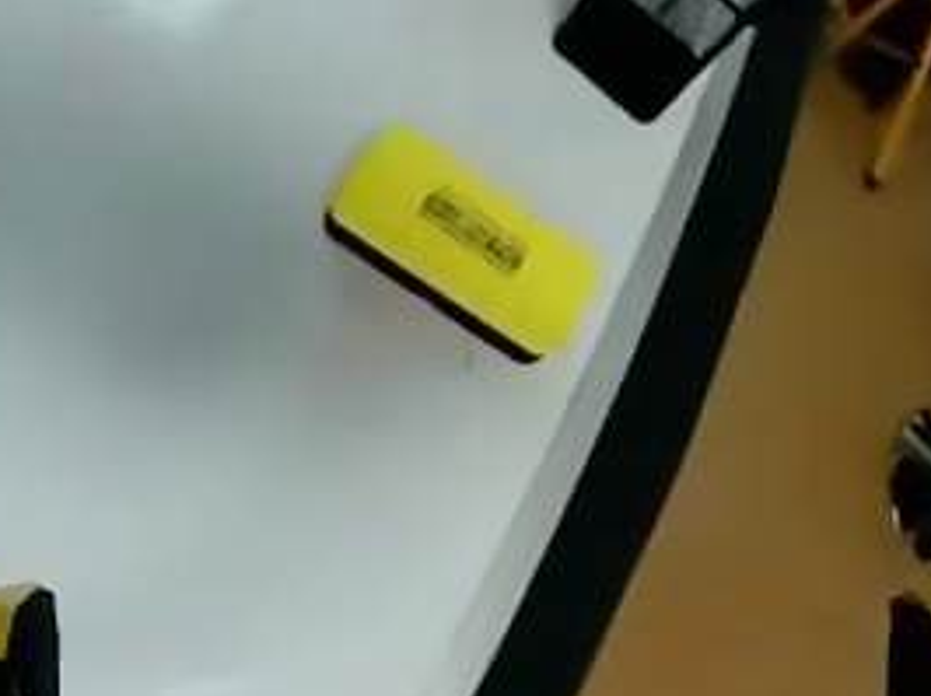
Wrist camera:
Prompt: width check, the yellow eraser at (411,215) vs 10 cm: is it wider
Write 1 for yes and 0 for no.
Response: 0

